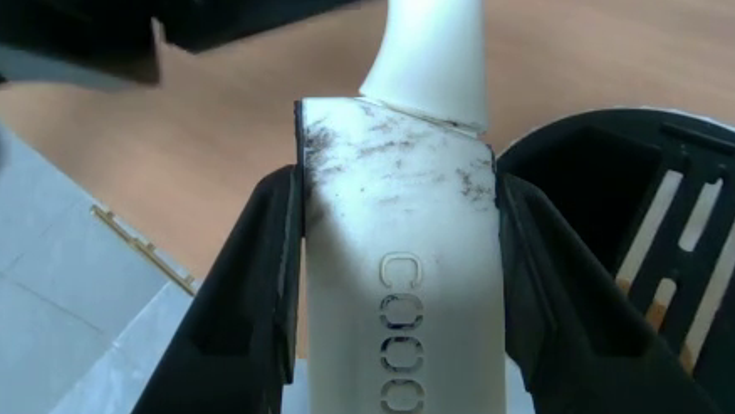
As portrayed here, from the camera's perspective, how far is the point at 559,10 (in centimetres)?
61.2

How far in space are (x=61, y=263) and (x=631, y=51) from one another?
111.0cm

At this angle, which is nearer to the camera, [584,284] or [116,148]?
[584,284]

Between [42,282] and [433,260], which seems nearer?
[433,260]

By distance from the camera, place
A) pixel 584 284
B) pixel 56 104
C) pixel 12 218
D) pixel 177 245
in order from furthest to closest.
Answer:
pixel 12 218, pixel 56 104, pixel 177 245, pixel 584 284

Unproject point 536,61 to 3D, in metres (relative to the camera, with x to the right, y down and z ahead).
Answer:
(0.177, -0.154, 0.576)

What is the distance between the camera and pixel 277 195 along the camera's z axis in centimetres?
12.2

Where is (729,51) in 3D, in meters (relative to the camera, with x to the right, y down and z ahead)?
(0.356, -0.154, 0.539)

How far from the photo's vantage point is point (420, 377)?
0.423ft

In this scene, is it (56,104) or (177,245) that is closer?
(177,245)

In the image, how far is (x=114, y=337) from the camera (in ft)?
4.403

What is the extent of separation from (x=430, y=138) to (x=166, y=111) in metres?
0.559

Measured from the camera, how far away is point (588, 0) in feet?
2.011

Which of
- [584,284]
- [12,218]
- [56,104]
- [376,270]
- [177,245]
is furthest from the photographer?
[12,218]

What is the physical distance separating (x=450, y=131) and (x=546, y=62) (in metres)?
0.484

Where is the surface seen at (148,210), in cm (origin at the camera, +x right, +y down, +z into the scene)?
(-22.1, 0.3, 54.9)

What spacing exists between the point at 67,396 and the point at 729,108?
144.2cm

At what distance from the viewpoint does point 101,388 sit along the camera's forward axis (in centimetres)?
131.5

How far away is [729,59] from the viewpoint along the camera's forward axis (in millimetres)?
534

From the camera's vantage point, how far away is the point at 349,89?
1.951ft

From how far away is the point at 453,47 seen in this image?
5.47 inches

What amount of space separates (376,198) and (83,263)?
1216mm

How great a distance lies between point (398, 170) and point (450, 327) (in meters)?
0.040
